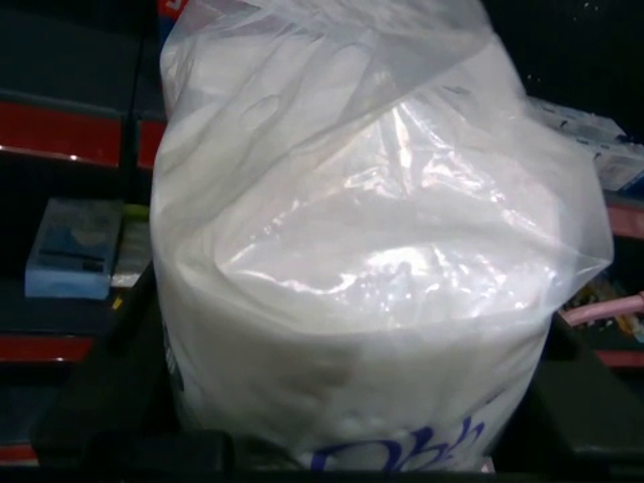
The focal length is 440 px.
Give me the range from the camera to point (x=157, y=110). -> Roughly 0.367 metres from the viewpoint.
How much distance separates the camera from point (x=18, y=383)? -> Depth: 0.894 metres.
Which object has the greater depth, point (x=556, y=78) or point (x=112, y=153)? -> Looks like point (x=556, y=78).
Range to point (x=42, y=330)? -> Maybe 0.622 metres.
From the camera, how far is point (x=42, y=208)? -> Its depth is about 0.713 metres.
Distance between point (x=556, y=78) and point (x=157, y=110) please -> Around 0.707 metres, point to point.
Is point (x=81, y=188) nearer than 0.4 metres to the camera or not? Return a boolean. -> false
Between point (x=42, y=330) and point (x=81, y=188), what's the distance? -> It's about 0.247 metres.
